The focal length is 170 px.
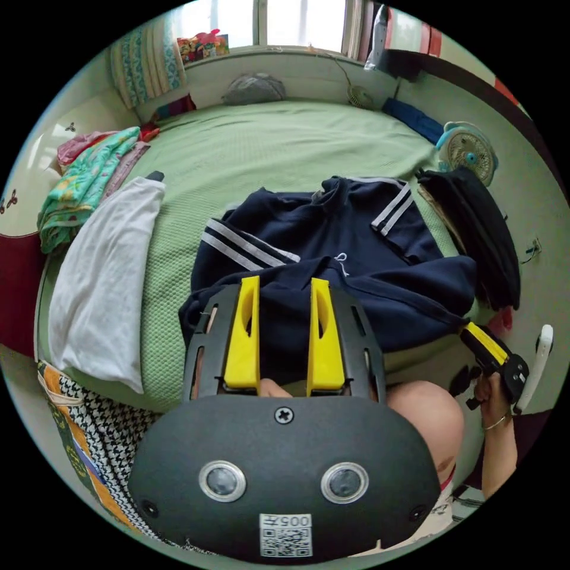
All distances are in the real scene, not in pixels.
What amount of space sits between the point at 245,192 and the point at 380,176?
0.35 m

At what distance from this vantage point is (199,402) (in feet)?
0.16

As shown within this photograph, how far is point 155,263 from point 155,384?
0.670 feet

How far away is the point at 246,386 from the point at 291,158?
1.530 ft

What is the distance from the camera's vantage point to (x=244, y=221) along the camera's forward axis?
245 millimetres

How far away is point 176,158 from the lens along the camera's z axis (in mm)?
379

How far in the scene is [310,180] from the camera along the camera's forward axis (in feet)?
1.04

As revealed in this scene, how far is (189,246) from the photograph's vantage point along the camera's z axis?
0.25m

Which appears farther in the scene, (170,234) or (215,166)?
(215,166)

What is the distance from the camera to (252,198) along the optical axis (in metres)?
0.25

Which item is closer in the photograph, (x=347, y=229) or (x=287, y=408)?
(x=287, y=408)

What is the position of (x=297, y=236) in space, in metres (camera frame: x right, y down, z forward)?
(0.016, -0.085, 0.264)

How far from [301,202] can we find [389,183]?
200mm

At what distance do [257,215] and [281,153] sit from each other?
258mm

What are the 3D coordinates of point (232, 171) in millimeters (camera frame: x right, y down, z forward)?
(-127, -266, 313)

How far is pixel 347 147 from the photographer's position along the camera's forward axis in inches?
15.15

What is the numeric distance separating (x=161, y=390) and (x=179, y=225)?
0.29 meters

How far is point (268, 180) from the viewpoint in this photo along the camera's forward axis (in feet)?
1.02

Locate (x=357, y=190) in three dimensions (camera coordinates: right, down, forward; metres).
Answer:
(0.132, -0.188, 0.271)

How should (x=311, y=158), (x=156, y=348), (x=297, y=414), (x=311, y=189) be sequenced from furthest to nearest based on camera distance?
(x=311, y=158) → (x=311, y=189) → (x=156, y=348) → (x=297, y=414)

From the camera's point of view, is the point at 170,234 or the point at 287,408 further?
the point at 170,234

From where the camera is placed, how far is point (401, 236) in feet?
0.89

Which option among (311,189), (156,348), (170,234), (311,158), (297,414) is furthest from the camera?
(311,158)
